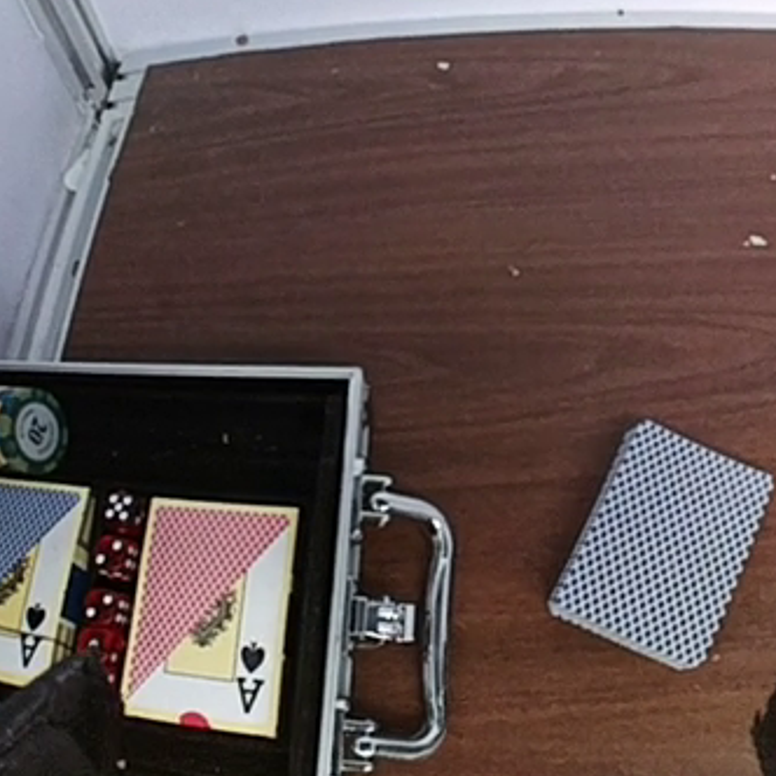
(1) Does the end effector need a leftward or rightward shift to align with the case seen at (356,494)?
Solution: left
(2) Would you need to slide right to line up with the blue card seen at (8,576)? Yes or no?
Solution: no
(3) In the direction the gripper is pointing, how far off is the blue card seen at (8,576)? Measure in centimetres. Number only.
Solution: 15.0
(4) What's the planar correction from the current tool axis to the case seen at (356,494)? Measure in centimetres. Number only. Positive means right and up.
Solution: (-3.1, -10.1)
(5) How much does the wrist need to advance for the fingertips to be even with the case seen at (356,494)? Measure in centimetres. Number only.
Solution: 17.6
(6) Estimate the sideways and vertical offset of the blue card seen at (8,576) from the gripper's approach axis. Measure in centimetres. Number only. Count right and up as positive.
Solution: (-18.1, -13.7)
